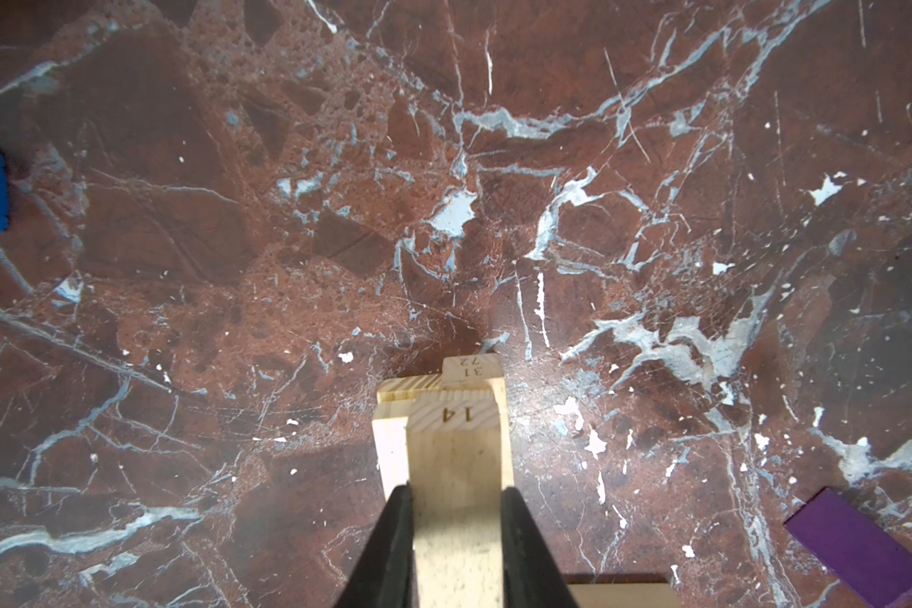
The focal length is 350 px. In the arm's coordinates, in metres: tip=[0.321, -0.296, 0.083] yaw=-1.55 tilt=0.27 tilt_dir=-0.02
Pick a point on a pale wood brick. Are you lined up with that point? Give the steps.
Pale wood brick: pixel (454, 448)
Where the gripper would land: (460, 512)
Error right in the picture: about -0.002 m
Error up in the picture: about 0.024 m
Picture right, in the arm's axes = (cos(yaw), sin(yaw)) = (cos(-1.55), sin(-1.55)) = (0.021, -1.000)
Picture up, in the arm's axes = (-sin(yaw), cos(yaw)) = (1.000, 0.021)
Move = error right * picture right + error up * picture up = -0.002 * (0.021, -1.000) + 0.024 * (1.000, 0.021) = (0.024, 0.003) m
Target = tip + move = (0.321, -0.296) + (0.024, 0.003) = (0.345, -0.293) m
Distance to move = sqrt(0.024^2 + 0.003^2) = 0.024 m
Lined up (within 0.02 m)? 0.024 >= 0.02, so no
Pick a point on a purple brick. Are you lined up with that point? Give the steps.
Purple brick: pixel (856, 549)
Where the gripper would land: (460, 512)
Error right in the picture: about 0.192 m
Error up in the picture: about -0.071 m
Picture right, in the arm's axes = (cos(yaw), sin(yaw)) = (cos(-1.55), sin(-1.55)) = (0.021, -1.000)
Picture up, in the arm's axes = (-sin(yaw), cos(yaw)) = (1.000, 0.021)
Move = error right * picture right + error up * picture up = 0.192 * (0.021, -1.000) + (-0.071) * (1.000, 0.021) = (-0.067, -0.193) m
Target = tip + move = (0.321, -0.296) + (-0.067, -0.193) = (0.254, -0.489) m
Distance to move = sqrt((-0.067)^2 + (-0.193)^2) = 0.204 m
Lined up (within 0.02 m)? 0.204 >= 0.02, so no
